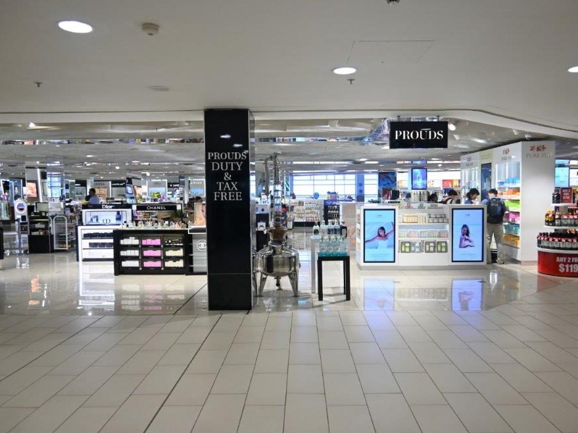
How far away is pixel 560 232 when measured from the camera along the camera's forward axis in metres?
8.05

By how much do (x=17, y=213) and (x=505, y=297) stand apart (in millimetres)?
15335

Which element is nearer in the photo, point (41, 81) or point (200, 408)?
point (200, 408)

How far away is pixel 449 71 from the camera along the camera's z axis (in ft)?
13.9

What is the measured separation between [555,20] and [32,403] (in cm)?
513

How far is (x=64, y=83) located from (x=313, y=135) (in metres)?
5.61

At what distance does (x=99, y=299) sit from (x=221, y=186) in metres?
2.93

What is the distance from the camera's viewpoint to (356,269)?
9064 millimetres

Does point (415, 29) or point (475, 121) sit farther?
point (475, 121)

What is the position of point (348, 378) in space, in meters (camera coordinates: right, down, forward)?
(0.54, 1.49, 3.69)

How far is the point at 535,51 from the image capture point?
11.8ft

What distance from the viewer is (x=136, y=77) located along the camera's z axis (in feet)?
14.6

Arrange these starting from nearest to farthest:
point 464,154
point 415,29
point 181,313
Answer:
1. point 415,29
2. point 181,313
3. point 464,154

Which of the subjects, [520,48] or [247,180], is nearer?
[520,48]

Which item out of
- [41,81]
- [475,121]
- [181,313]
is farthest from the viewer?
[475,121]

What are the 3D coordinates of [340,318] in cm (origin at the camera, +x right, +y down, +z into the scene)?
(70, 139, 549)

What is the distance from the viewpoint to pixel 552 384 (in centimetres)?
349

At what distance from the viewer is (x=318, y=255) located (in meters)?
6.54

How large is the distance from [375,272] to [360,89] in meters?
4.75

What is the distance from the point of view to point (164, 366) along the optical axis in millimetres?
4070

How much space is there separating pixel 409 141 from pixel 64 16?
16.7ft

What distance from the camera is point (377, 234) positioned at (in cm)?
887

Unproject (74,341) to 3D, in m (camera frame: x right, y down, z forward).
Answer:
(-2.53, 1.47, 4.87)
